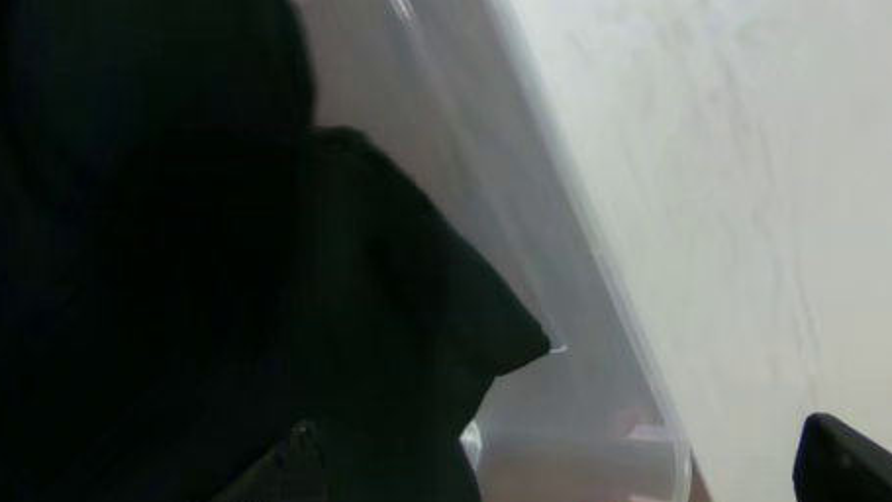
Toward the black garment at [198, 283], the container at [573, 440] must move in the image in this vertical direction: up.
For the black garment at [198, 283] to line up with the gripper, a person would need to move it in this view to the right.
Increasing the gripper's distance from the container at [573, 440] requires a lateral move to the left.
